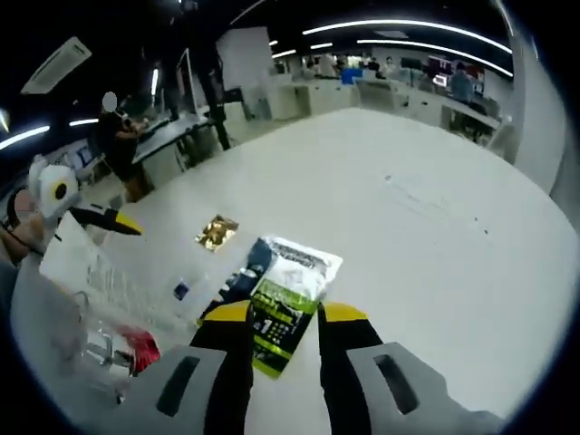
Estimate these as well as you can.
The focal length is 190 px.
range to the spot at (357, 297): 0.187 metres
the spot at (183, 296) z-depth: 0.218 metres
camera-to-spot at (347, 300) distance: 0.187 metres
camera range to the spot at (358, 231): 0.256 metres
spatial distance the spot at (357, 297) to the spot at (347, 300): 0.012 metres
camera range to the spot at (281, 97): 2.994 metres
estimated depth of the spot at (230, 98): 3.471 metres
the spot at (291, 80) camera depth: 2.922 metres
